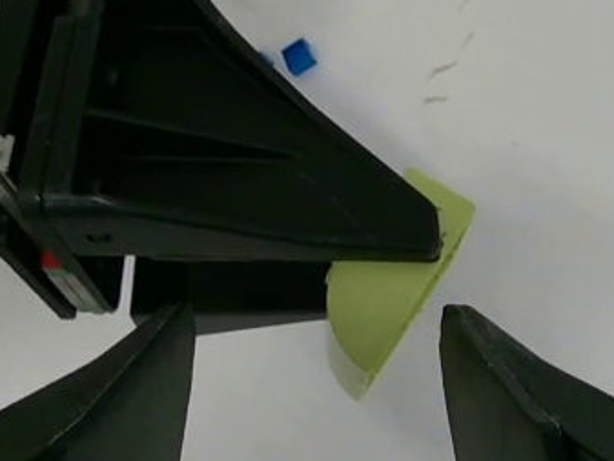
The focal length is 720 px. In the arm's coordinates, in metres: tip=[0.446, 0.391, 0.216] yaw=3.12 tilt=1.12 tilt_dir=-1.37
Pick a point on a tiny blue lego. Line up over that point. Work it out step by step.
Tiny blue lego: at (297, 55)
Spot straight below the gripper: (334, 322)
Gap right in the image: about -0.110 m
Gap up in the image: about 0.172 m
Image right, in the arm's axes = (cos(yaw), sin(yaw)) = (cos(3.12), sin(3.12)) = (-1.000, 0.022)
Image up, in the arm's axes = (-sin(yaw), cos(yaw)) = (-0.022, -1.000)
Move = gap right * image right + gap up * image up = -0.110 * (-1.000, 0.022) + 0.172 * (-0.022, -1.000) = (0.106, -0.174) m
Goal = tip + move = (0.446, 0.391) + (0.106, -0.174) = (0.552, 0.217) m
Length of the move = sqrt(0.106^2 + (-0.174)^2) = 0.204 m
Lined up before the move (within 0.02 m)? 0.204 >= 0.02, so no
